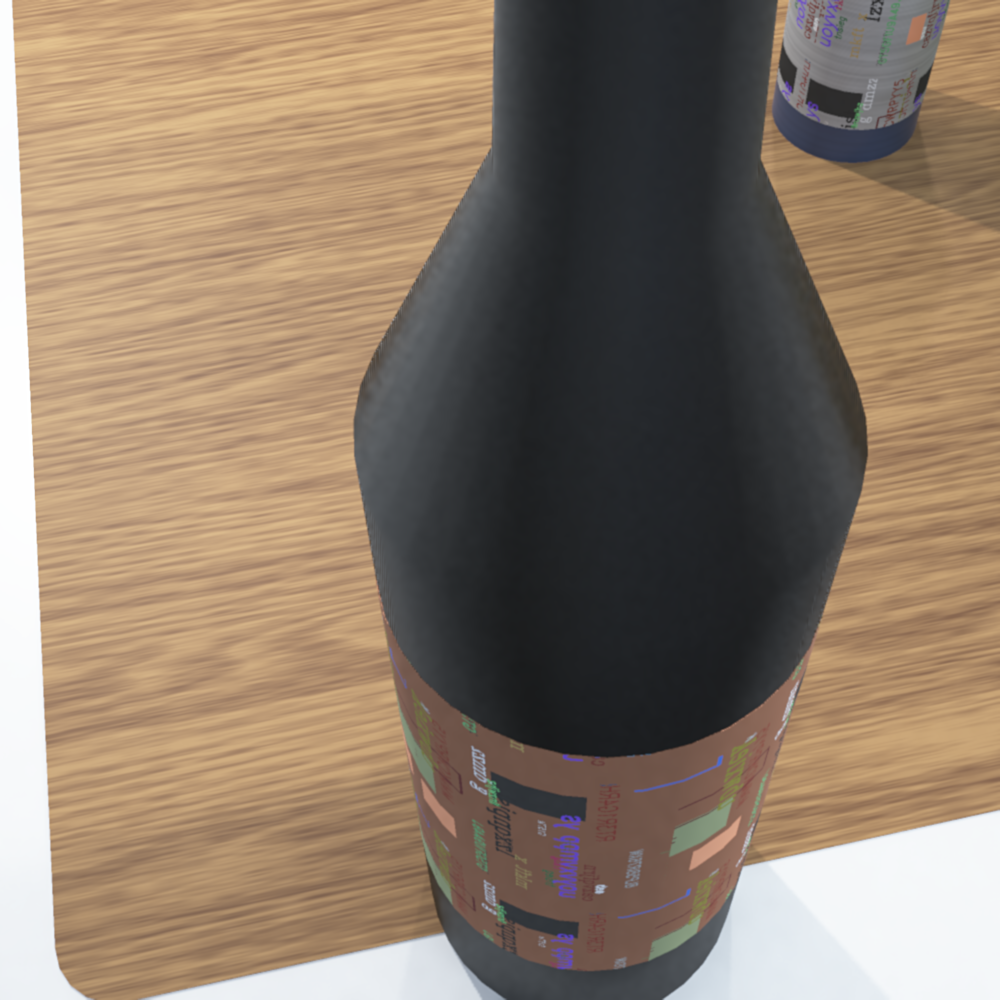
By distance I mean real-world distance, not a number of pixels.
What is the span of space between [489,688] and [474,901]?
0.346 feet

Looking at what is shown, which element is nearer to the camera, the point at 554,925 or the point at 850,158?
the point at 554,925

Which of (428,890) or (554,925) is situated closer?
(554,925)

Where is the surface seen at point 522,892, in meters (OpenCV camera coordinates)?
(0.004, 0.076, 0.287)

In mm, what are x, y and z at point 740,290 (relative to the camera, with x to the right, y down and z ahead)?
(29, -25, 176)

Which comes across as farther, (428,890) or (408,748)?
(428,890)

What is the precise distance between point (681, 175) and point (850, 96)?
0.357 meters

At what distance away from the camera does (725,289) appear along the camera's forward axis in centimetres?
17.5

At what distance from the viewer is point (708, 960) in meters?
0.361

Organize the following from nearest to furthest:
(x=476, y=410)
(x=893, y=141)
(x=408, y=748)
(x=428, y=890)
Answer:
(x=476, y=410) < (x=408, y=748) < (x=428, y=890) < (x=893, y=141)

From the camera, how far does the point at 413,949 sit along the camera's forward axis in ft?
1.194

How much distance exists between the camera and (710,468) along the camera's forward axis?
0.186 metres

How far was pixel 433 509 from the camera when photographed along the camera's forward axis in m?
0.199

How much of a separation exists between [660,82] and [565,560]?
66mm

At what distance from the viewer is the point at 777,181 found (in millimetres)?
509

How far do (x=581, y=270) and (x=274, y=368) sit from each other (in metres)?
0.308

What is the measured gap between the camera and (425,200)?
50.7 cm

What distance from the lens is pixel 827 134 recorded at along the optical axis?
0.505m

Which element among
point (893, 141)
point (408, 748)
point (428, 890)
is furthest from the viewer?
point (893, 141)

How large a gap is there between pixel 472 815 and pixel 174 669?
164mm

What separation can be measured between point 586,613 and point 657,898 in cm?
11.2

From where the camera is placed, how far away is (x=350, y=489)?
441 mm

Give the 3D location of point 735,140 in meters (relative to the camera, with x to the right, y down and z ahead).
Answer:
(0.026, -0.039, 0.161)
